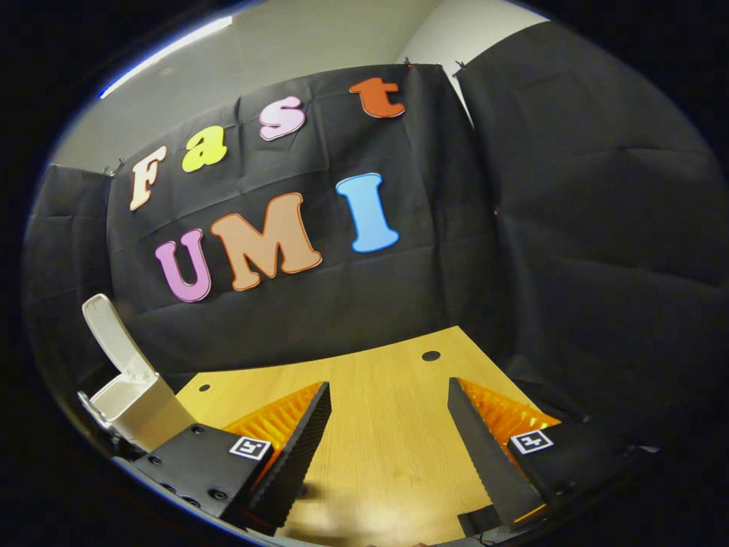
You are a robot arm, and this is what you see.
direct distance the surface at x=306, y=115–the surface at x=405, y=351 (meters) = 1.050
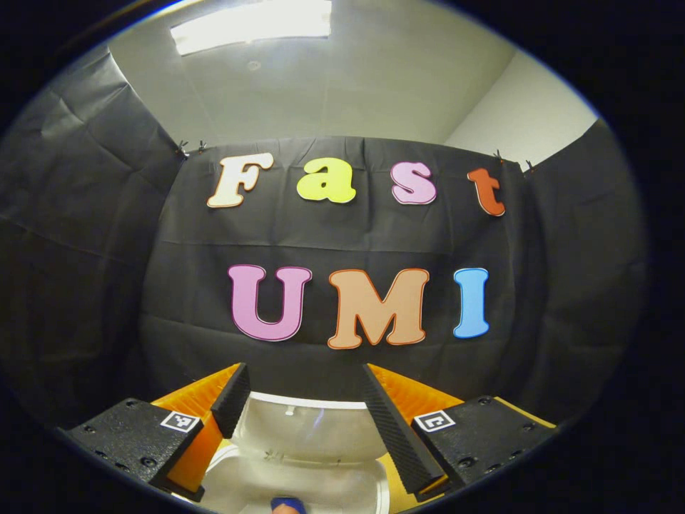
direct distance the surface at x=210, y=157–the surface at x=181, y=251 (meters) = 0.520
